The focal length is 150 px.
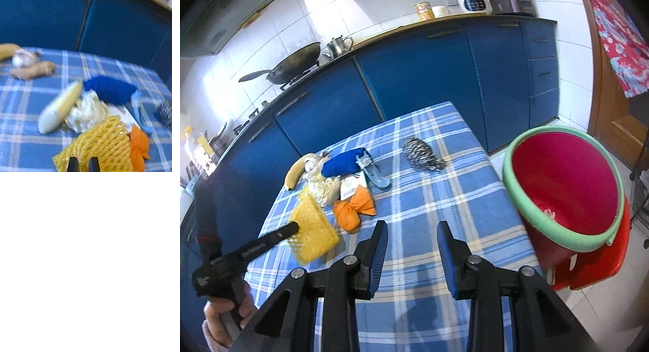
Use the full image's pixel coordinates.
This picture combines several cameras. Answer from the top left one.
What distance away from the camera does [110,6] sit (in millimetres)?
555

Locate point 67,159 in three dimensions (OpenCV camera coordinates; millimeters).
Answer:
(-16, 64, 122)

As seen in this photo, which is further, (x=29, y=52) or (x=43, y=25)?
(x=43, y=25)

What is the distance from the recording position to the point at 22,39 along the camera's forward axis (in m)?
0.518

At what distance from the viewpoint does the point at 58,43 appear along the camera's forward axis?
590 mm

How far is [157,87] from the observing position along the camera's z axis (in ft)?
1.289

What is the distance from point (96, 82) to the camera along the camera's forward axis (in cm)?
22.3

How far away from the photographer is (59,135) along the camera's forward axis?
0.642 feet

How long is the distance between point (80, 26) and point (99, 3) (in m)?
0.121

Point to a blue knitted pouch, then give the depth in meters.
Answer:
(110, 90), 0.227 meters

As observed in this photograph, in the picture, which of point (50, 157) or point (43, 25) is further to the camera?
point (43, 25)

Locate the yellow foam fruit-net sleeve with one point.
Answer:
(103,148)

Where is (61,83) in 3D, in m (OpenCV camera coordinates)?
(-0.046, -0.005, 0.292)

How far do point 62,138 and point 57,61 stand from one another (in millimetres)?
212

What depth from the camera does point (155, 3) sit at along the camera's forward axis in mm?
595

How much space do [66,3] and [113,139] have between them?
20.36 inches

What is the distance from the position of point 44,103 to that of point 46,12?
39.4cm

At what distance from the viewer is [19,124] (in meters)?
0.194

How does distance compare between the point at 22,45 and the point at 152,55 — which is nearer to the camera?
the point at 22,45
